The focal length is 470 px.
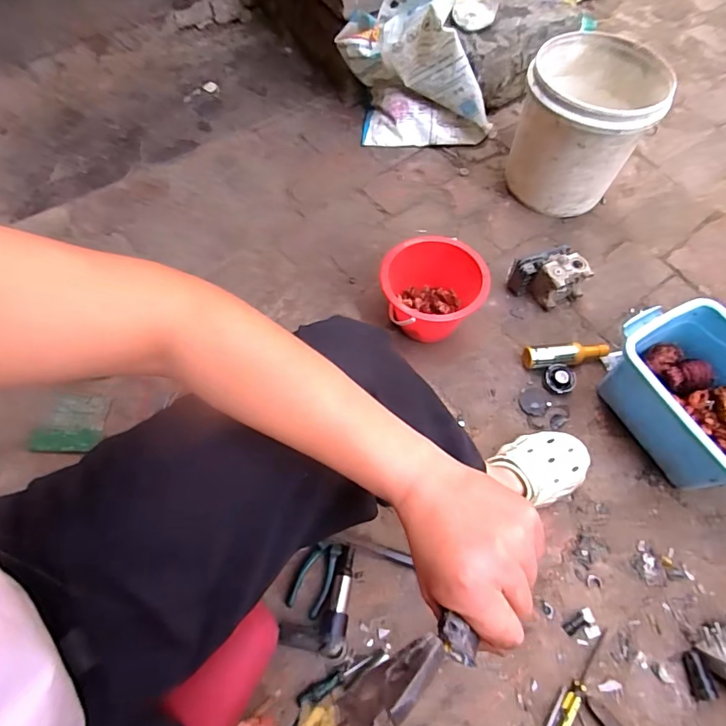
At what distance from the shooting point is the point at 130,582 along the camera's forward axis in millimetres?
380

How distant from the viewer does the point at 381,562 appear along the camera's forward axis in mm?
727

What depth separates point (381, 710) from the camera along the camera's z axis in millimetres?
237

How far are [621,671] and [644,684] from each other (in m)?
0.03

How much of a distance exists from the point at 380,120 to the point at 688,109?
0.74 meters

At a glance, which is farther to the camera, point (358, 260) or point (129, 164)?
point (129, 164)

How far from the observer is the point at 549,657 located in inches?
25.90

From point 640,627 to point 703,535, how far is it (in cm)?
18.0

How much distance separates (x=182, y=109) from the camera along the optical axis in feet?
3.99

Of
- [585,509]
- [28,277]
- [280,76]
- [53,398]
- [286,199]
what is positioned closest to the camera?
[28,277]

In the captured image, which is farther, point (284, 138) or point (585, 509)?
point (284, 138)

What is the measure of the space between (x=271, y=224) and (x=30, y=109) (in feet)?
2.37

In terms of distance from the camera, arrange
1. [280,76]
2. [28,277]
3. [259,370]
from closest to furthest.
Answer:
[28,277] → [259,370] → [280,76]

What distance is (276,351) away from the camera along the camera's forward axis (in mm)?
322

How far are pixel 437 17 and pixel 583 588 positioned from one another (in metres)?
1.04

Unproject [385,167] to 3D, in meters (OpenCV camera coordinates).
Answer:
(0.053, -0.460, 1.106)

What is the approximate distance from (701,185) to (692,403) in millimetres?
603

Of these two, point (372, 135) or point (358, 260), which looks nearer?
point (358, 260)

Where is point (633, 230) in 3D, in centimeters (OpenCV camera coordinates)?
(57.3, -28.0, 99.5)

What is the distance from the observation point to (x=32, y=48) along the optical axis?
1.23m

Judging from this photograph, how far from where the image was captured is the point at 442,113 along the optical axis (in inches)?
42.87

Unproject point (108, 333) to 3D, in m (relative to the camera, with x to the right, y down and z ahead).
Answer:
(-0.144, -0.017, 0.266)

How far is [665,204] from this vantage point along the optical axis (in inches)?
40.68
